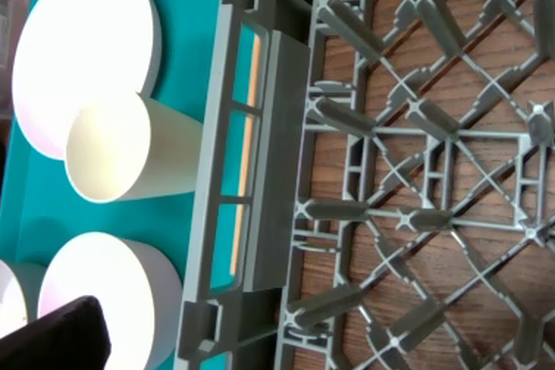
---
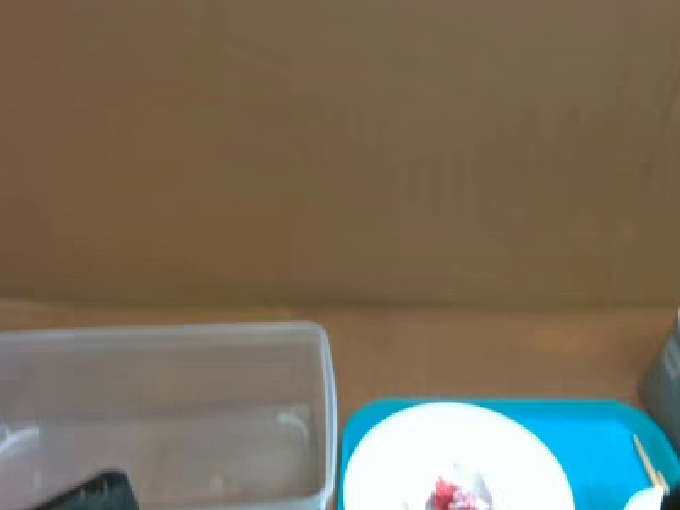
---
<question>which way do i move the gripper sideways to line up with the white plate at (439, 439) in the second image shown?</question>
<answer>right</answer>
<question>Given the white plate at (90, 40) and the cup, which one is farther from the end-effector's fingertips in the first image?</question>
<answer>the white plate</answer>
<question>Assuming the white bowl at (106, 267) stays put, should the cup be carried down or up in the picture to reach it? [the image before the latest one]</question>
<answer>down</answer>
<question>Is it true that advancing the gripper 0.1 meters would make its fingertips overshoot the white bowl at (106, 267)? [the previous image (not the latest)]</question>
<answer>no</answer>
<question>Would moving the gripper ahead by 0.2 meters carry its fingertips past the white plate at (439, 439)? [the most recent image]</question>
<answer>no</answer>
